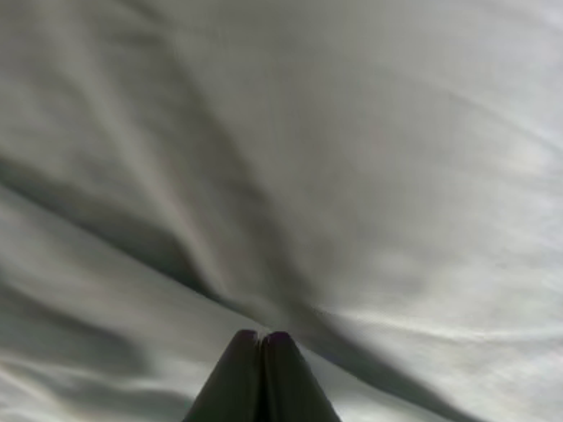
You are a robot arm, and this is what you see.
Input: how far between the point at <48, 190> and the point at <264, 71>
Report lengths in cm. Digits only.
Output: 6.0
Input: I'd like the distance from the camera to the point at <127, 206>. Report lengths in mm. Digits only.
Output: 111
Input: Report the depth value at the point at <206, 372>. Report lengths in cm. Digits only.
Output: 11.1
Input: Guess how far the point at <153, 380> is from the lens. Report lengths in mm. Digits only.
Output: 113
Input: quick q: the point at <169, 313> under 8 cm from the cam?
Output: no
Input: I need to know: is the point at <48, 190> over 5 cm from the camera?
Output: yes
